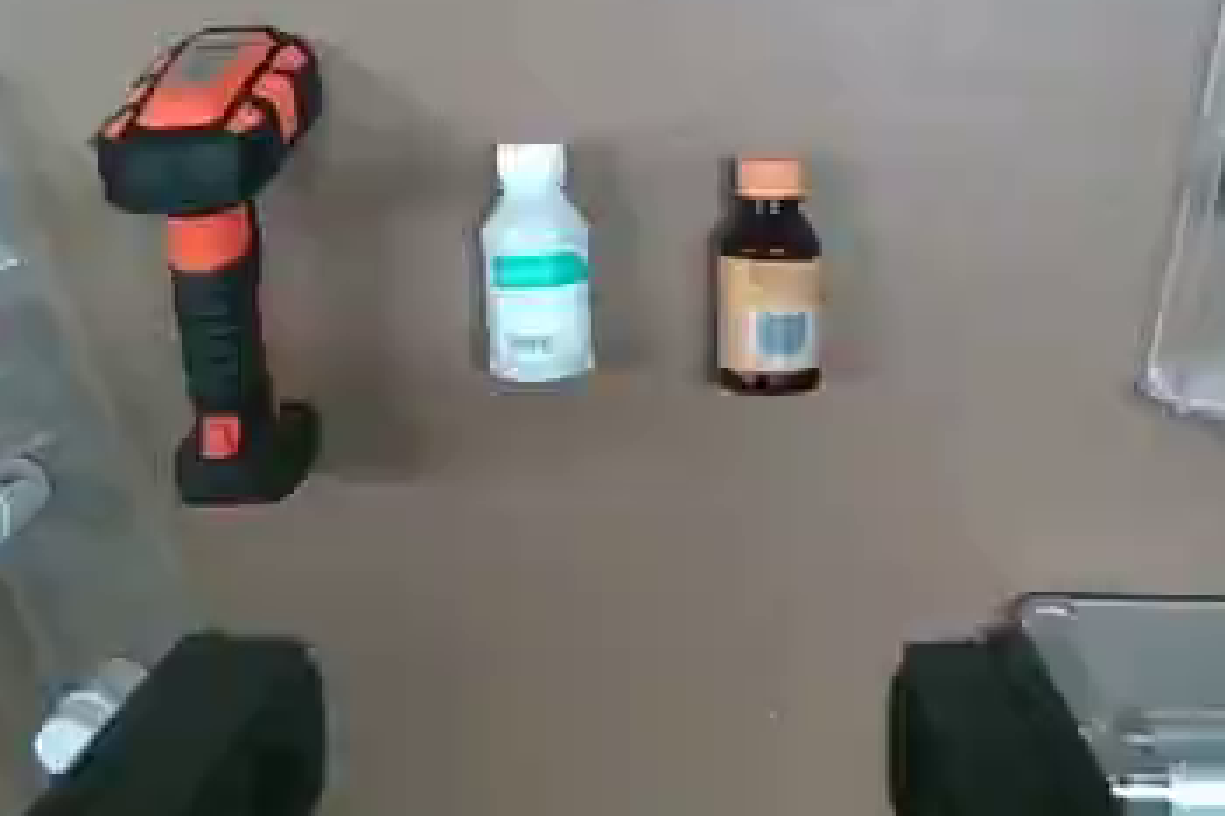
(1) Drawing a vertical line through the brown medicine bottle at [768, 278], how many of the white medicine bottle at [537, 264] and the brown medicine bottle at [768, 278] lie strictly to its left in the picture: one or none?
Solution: one
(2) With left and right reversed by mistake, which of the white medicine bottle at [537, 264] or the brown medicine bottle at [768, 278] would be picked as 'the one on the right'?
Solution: the white medicine bottle
